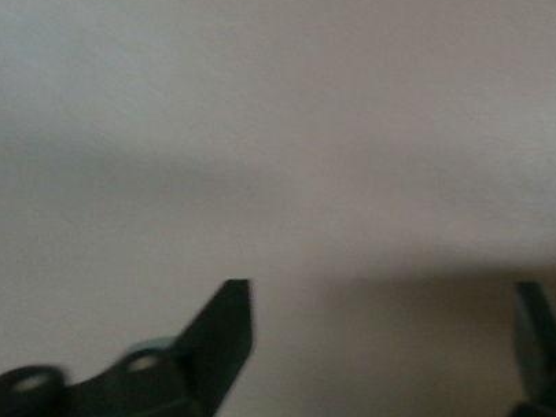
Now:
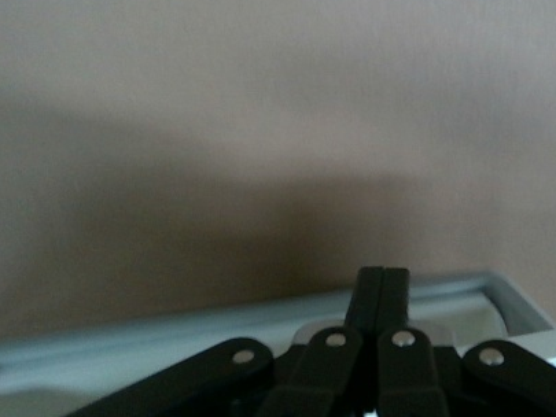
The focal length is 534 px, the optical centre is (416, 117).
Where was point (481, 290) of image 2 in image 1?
out of view
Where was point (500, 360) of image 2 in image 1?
on the gripper
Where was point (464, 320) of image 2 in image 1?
out of view
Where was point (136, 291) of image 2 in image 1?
out of view
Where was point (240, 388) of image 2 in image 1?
on the gripper
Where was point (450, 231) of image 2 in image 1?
out of view
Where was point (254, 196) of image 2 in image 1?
out of view
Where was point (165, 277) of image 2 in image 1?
out of view
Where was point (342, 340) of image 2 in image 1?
on the gripper
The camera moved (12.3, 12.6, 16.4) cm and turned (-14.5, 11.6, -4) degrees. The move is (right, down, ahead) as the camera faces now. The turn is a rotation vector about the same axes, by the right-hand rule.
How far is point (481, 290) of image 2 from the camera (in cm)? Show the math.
Match in image 1: out of view, so can't triangulate
Depth by eye: about 31.8 cm
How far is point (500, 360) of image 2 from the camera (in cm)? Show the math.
Match in image 1: it moves with the camera, so can't triangulate
Depth by eye: about 10.8 cm
